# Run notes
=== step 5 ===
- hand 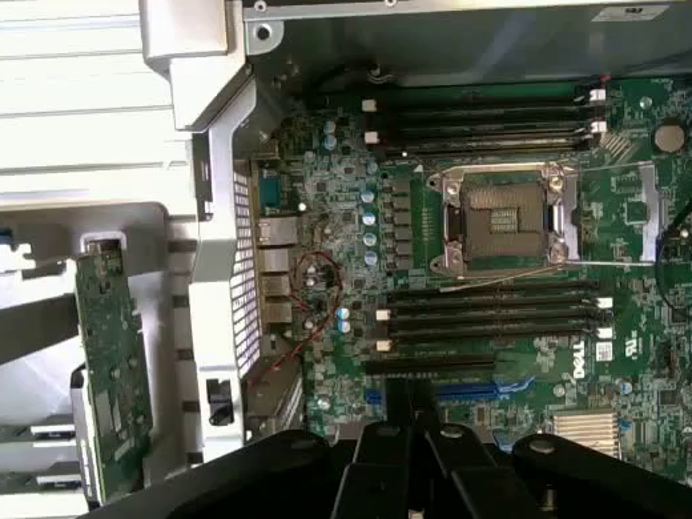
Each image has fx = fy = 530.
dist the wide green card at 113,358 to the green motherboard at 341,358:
14.6 cm
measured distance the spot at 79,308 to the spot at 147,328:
8.7 cm
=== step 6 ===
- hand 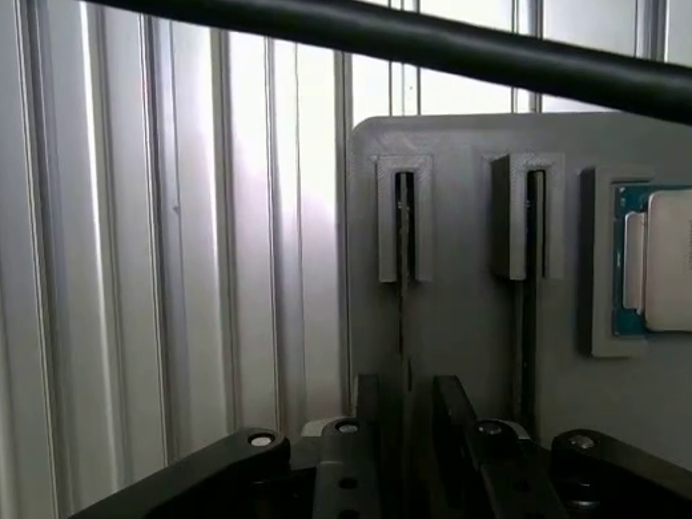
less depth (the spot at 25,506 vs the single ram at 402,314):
the single ram at 402,314
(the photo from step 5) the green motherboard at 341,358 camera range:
36.4 cm
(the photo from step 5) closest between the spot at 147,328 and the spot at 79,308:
the spot at 79,308
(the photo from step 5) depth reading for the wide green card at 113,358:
33.0 cm
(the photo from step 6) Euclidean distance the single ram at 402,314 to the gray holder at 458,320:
2.1 cm
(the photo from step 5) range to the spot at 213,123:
22.3 cm
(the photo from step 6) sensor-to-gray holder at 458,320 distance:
16.8 cm
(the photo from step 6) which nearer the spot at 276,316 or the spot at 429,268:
the spot at 429,268
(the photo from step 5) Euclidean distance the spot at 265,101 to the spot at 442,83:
14.3 cm
